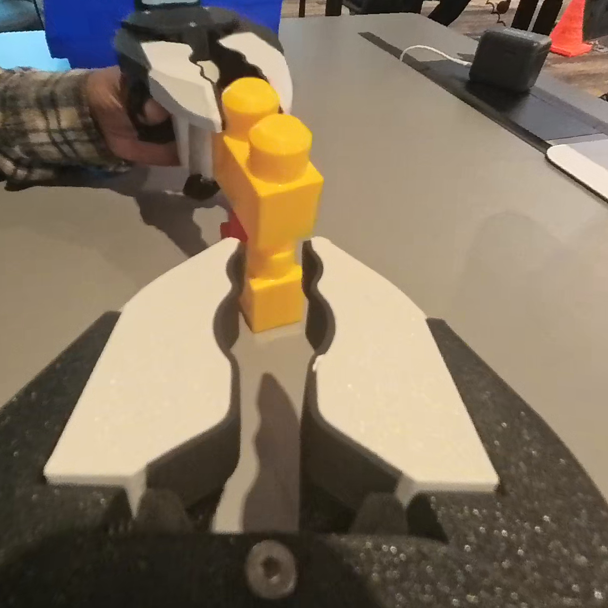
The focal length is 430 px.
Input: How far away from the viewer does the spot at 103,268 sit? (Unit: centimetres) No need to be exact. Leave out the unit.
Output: 28
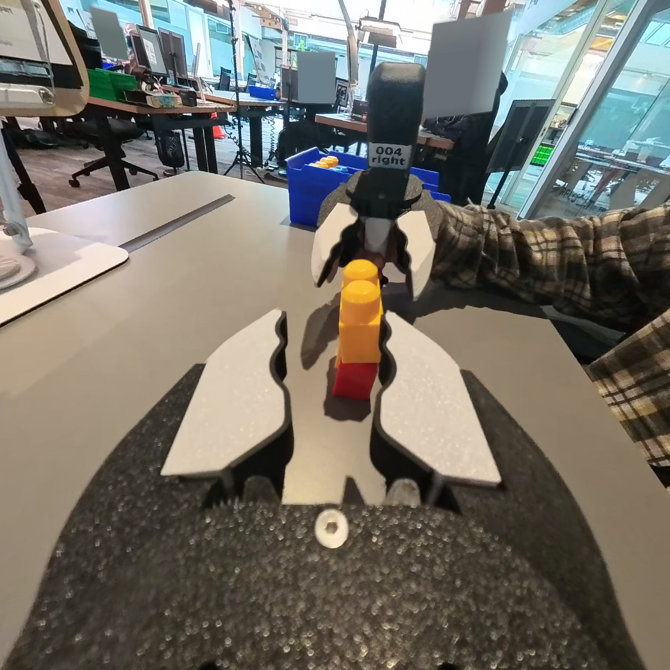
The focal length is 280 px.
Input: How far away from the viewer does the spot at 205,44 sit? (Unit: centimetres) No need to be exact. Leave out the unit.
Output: 494
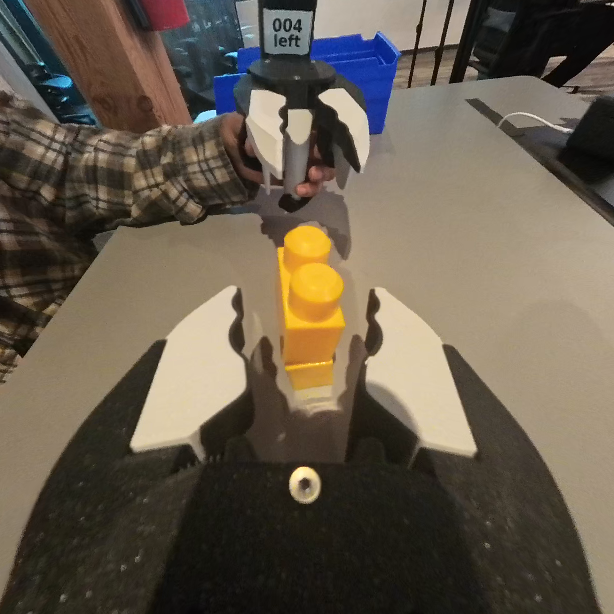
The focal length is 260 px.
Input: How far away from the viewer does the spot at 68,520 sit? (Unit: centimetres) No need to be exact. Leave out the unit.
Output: 5
